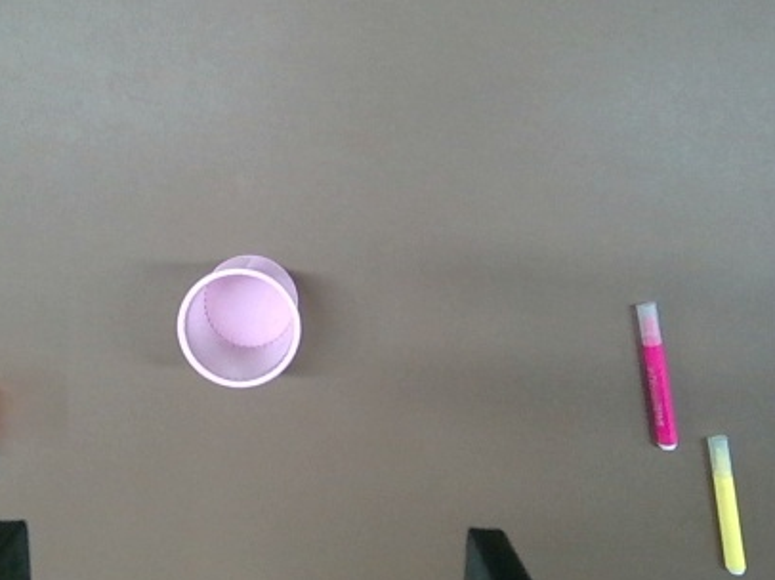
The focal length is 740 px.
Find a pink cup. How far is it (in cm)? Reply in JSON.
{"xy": [239, 315], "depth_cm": 62.6}
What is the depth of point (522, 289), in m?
0.626
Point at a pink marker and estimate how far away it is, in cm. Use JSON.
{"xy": [646, 313], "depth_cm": 62.3}
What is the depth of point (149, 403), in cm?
65.5
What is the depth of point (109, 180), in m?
0.620
